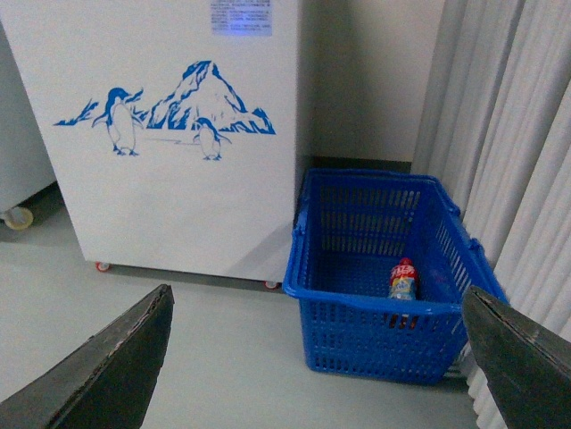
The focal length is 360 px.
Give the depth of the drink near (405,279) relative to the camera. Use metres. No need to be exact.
about 0.82 metres
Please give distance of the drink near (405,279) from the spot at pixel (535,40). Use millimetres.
about 517 millimetres
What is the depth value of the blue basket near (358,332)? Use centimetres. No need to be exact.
about 61 centimetres
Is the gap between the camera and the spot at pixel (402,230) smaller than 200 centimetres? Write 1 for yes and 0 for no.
1
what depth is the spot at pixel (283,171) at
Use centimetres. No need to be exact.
about 69 centimetres
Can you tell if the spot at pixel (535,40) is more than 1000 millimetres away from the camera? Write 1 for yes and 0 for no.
0
